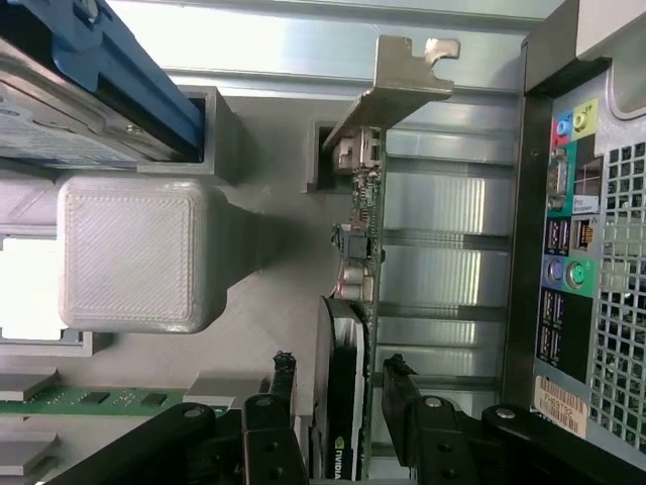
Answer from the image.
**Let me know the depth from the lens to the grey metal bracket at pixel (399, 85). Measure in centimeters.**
~9.1 cm

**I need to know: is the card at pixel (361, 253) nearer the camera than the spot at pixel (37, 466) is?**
Yes

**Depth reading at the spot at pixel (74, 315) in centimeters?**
~7.0 cm

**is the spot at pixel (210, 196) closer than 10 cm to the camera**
Yes

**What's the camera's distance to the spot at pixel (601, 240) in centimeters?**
~16.3 cm

